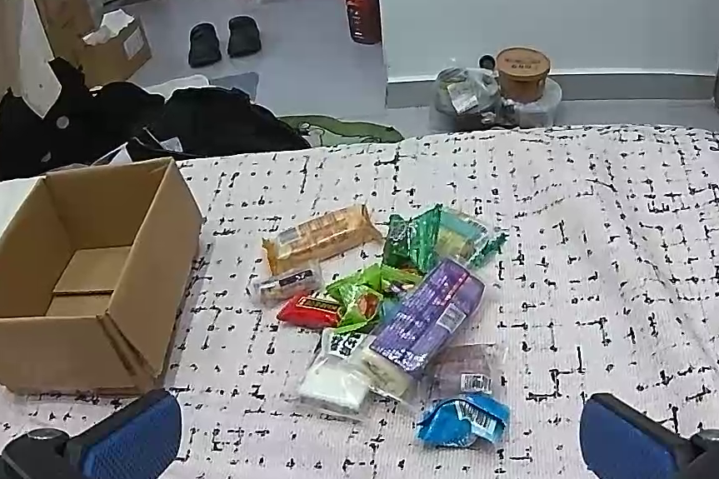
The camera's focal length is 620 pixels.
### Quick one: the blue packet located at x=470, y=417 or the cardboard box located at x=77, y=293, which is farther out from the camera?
cardboard box

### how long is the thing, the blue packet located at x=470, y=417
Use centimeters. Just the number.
5.6

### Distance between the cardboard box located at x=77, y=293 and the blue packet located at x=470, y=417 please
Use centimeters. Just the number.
39.5

